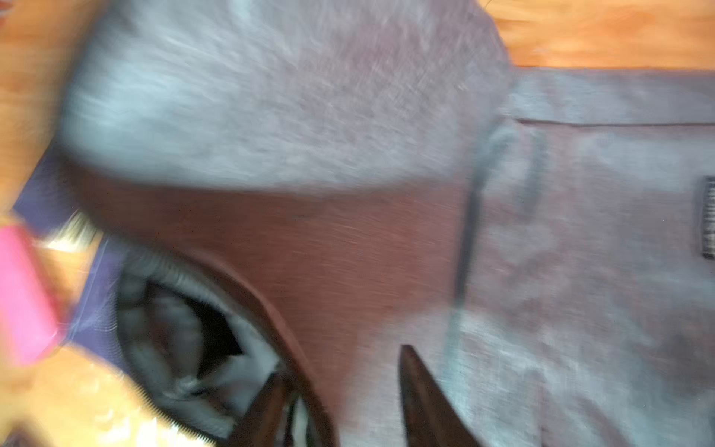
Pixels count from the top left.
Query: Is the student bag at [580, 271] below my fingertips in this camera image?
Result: no
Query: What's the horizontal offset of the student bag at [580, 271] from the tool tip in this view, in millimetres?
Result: 153 mm right
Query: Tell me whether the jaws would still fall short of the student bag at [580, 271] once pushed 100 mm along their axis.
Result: no
